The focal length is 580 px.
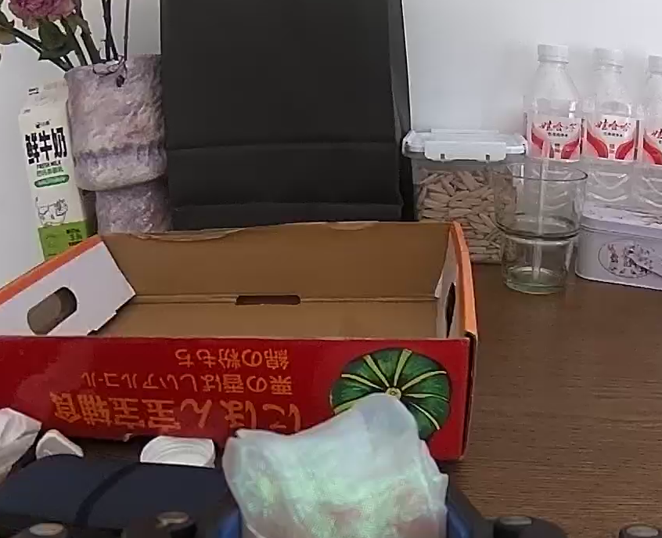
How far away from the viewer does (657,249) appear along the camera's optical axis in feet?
1.61

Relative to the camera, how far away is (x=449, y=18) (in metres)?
0.60

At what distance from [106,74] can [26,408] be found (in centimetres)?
41.1

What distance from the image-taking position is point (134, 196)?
655mm

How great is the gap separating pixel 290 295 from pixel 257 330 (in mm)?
64

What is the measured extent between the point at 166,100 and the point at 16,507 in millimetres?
479

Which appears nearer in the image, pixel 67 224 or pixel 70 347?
pixel 70 347

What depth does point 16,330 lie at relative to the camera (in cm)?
38.4

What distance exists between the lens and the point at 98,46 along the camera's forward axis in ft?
1.99

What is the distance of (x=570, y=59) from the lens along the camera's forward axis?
22.11 inches

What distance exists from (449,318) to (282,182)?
0.914ft

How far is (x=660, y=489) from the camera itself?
0.25m

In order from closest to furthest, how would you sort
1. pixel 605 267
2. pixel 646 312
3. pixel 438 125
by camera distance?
pixel 646 312
pixel 605 267
pixel 438 125

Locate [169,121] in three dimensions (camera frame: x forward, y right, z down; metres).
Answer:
(0.608, -0.175, -0.165)

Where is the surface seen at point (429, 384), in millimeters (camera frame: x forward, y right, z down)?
(271, 47, 55)

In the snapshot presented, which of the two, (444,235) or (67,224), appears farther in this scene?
(67,224)

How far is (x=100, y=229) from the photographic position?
68.2cm

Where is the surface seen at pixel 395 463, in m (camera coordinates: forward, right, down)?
(0.118, 0.014, 0.041)

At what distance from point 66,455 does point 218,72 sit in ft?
1.42

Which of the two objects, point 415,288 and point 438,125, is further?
point 438,125

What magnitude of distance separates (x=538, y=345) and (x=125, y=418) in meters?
0.29

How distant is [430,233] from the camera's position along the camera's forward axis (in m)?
0.47

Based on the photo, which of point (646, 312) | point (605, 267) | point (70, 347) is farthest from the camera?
point (605, 267)
